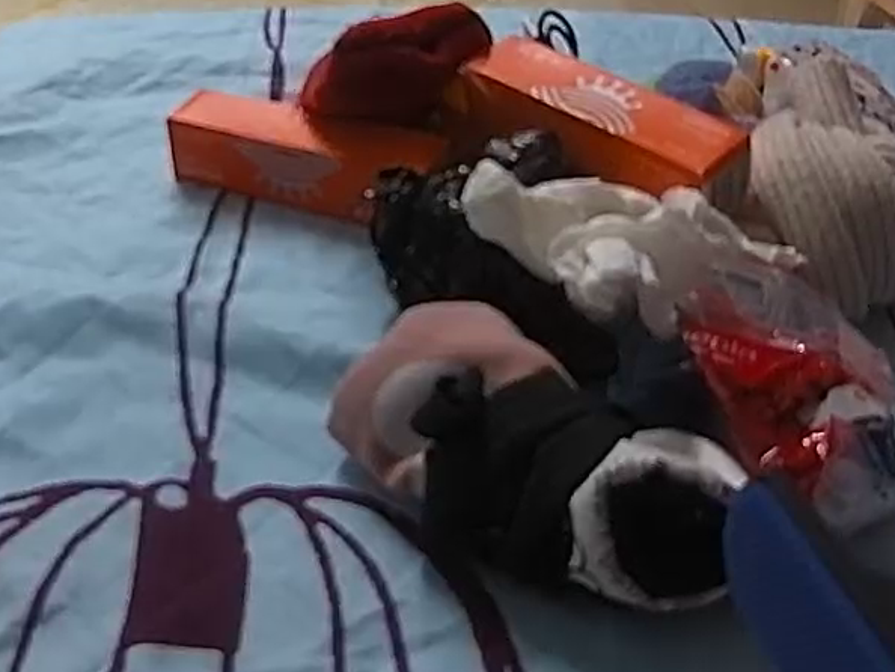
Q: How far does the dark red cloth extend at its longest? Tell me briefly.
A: About 0.059 m.
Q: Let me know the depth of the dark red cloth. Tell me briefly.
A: That's 0.274 m.
